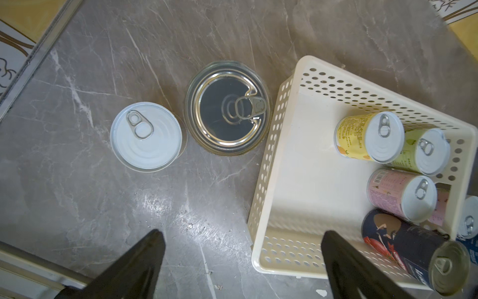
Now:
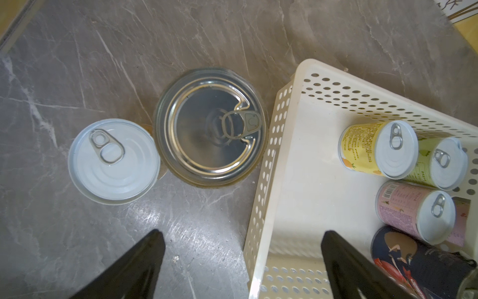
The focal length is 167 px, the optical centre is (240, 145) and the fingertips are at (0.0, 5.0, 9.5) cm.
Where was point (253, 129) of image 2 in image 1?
[259, 111]
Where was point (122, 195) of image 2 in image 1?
[151, 165]
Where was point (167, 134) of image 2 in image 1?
[193, 112]
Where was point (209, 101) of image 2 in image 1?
[225, 88]
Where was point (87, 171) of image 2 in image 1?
[124, 144]
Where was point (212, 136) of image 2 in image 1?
[227, 116]
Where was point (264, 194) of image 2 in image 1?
[266, 173]
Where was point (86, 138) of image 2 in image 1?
[124, 117]
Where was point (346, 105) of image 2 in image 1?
[341, 98]
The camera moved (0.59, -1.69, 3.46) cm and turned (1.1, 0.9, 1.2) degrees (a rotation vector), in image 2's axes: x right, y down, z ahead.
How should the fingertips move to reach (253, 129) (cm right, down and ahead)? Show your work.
Same point in image 1: (259, 111)
Lens distortion: small, but non-square pixels can throw off triangulation
Depth by eye ≈ 13.4 cm
Right of the camera = (x − centre x) × depth ÷ focal length = (253 − 240) × 13.4 ÷ 167 = 1.0 cm
Down from the camera = (y − centre y) × depth ÷ focal length = (129 − 145) × 13.4 ÷ 167 = -1.3 cm
From the fingertips = (right, down, depth) − fingertips = (1.0, -1.3, 13.4) − (0.0, 5.0, 9.5) = (1.0, -6.3, 3.9) cm
Between the fingers? no
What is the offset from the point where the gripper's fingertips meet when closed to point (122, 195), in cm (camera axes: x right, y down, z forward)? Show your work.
Same point in image 1: (151, 165)
Lens distortion: small
With the camera's turn undone = (151, 165) rotated by (-1.1, -0.9, -1.2) degrees = (148, 170)
Parallax in x = 148 − 122 = 26 px
Pixels from centre = 148 − 240 = -92 px
Depth = (focal length × move right − pixels from centre × move ahead) ÷ parallax = (167 × 0.59 − (-92) × 3.46) ÷ 26 = (98.53 − (-318.32)) ÷ 26 = 416.85 ÷ 26 = 16.0 cm
Right of the camera ≈ -11.4 cm
Down from the camera ≈ 4.5 cm
From the fingertips = (right, down, depth) − fingertips = (-11.4, 4.5, 16.0) − (0.0, 5.0, 9.5) = (-11.4, -0.5, 6.5) cm
Between the fingers? no
